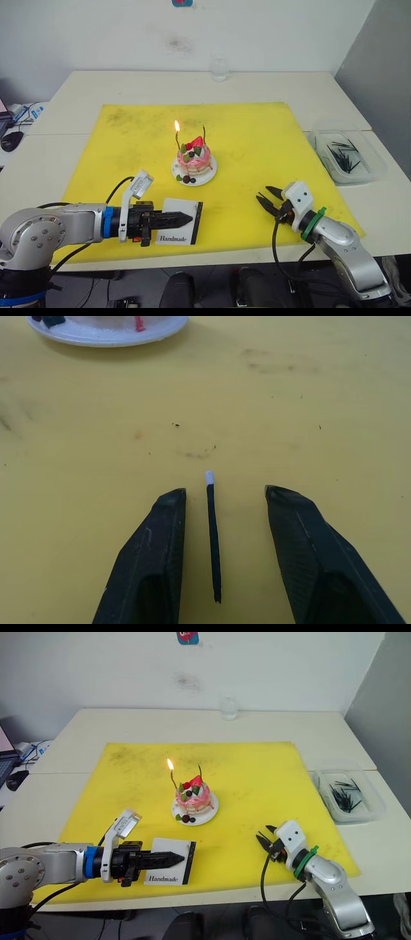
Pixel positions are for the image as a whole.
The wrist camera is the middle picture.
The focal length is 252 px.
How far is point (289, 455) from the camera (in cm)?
12.5
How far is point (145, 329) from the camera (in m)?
0.176
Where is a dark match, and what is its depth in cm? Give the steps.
Pixel: (213, 534)
Opposite edges: (209, 470), (218, 603)
Apparent size = sqrt((218 - 209)^2 + (603 - 470)^2) = 133 px
Physical size: about 5.4 cm
Depth = focal length * physical size / apparent size = 252 * 5.4 / 133 = 10.2 cm
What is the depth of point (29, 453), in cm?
11.4
